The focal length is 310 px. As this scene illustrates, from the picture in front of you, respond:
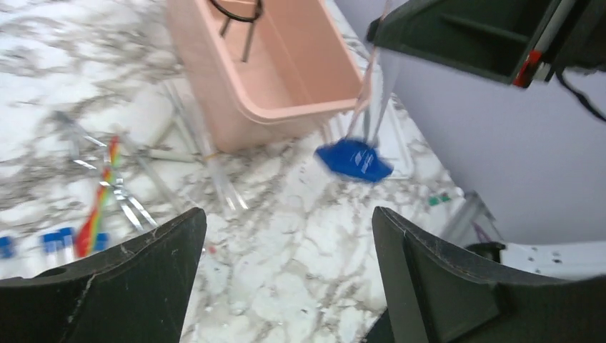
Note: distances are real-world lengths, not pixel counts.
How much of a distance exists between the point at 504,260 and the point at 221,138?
44.4 cm

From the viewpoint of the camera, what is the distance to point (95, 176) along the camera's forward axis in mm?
350

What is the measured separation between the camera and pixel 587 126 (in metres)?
0.573

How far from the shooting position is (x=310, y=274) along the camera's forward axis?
45.2 cm

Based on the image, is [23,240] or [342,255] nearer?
[23,240]

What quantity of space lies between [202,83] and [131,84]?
99mm

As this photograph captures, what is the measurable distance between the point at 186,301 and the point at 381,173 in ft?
0.469

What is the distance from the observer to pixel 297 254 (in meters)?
0.453

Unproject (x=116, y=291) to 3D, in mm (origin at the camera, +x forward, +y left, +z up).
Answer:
(75, 47, -29)

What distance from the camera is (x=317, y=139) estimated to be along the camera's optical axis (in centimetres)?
56.1

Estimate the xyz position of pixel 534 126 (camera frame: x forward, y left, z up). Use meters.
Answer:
(0.629, -0.469, 0.101)

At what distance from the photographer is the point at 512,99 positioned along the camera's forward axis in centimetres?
63.3

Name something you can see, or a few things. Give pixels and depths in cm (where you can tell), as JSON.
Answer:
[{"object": "black wire ring stand", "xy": [237, 10]}, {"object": "red-yellow rod", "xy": [100, 204], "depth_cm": 34.1}]

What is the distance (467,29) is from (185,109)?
1.231 ft

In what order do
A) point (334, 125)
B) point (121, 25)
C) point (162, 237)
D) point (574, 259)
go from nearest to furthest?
point (162, 237)
point (574, 259)
point (121, 25)
point (334, 125)

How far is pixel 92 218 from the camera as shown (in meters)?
0.329

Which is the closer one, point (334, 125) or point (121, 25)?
point (121, 25)

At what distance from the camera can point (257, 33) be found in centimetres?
56.8
